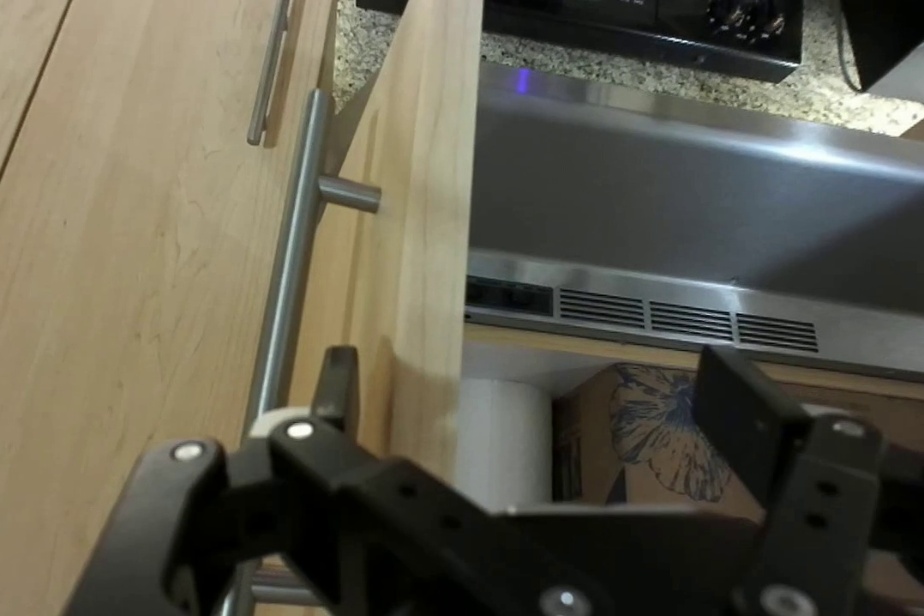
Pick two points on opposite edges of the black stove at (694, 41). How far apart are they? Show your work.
Physical size: about 42.7 cm
Edge pixels: (547, 41), (801, 41)
Size in the image = 801 - 547 = 254 px
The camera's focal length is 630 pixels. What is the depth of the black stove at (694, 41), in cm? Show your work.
Distance from the camera = focal length * physical size / size in the image = 630 * 42.7 / 254 = 105.9 cm
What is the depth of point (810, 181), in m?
0.53
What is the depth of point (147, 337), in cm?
51.0
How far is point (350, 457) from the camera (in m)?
0.11
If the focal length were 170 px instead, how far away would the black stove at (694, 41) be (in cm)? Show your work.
Distance from the camera = focal length * physical size / size in the image = 170 * 42.7 / 254 = 28.6 cm
